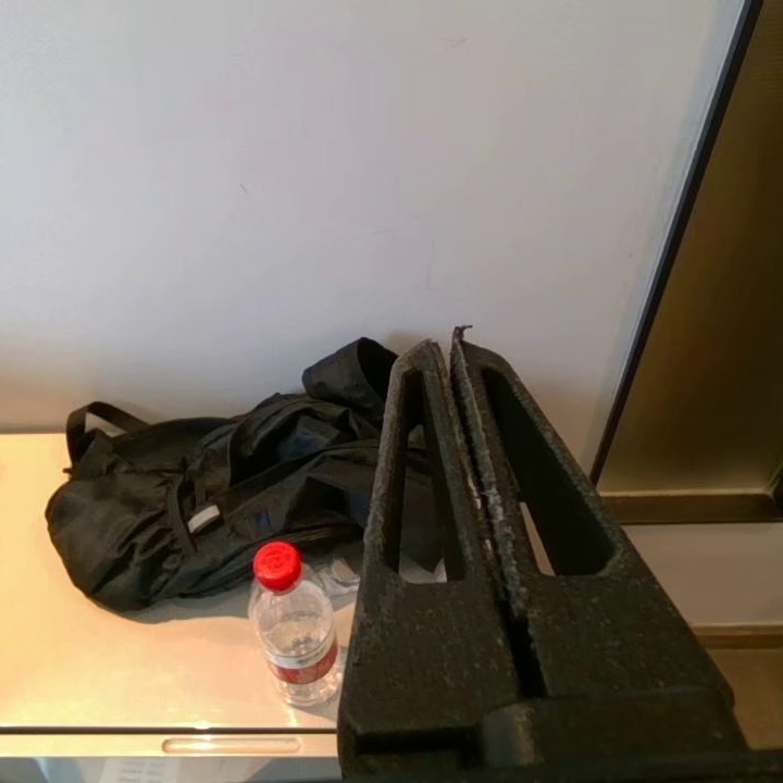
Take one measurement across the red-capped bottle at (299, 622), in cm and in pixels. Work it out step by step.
True size ≈ 5.6 cm
Endpoints: (260, 637), (334, 610)
Size in the image = √((334 - 260)² + (637 - 610)²) = 79 px
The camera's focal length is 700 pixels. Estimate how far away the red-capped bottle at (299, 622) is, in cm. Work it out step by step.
Depth = focal length · true size / size in the image = 700 · 5.6 / 79 = 49.6 cm
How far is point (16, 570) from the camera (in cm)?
70.7
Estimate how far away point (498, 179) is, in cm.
58.4
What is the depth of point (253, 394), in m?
0.784
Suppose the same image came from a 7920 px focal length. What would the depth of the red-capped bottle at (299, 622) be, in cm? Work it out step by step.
Depth = focal length · true size / size in the image = 7920 · 5.6 / 79 = 561.4 cm
